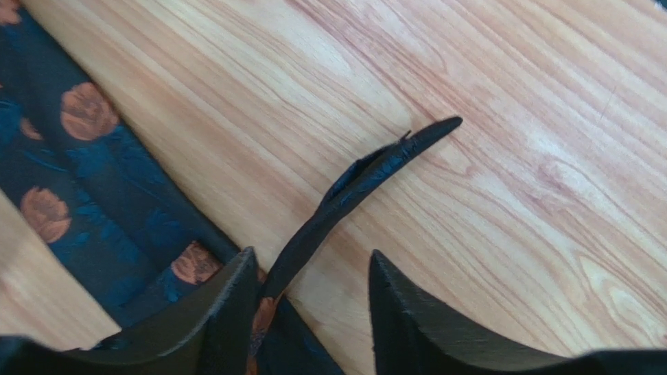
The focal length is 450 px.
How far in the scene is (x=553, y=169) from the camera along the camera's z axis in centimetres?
15.5

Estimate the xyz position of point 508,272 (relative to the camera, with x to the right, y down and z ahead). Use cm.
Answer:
(6.3, 3.1, 16.3)

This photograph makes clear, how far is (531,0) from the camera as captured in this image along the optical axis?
0.147 m

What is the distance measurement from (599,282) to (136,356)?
0.155m

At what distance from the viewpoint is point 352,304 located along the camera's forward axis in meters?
0.174

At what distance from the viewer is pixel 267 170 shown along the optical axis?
0.170m

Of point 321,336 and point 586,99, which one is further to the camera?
point 321,336

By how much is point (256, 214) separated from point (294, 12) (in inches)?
2.97

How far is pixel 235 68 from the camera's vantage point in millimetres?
166

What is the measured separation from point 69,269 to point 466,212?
0.549 feet

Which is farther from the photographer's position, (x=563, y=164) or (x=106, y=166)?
(x=106, y=166)

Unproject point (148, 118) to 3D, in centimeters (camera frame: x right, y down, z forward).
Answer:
(-7.3, -2.7, 17.5)

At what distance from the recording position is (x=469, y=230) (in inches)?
6.39

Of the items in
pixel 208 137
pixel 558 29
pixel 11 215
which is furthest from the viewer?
pixel 11 215

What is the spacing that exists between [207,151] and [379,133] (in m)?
0.067

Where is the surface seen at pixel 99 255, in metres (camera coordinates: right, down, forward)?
(-0.100, 0.029, 0.184)

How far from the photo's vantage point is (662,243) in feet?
0.502

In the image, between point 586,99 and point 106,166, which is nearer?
point 586,99

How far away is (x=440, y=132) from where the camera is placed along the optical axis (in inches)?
6.19

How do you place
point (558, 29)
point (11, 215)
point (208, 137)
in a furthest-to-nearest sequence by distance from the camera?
1. point (11, 215)
2. point (208, 137)
3. point (558, 29)

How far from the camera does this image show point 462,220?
0.532 ft

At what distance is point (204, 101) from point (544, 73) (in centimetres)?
12.0

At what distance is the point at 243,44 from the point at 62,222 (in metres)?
0.109
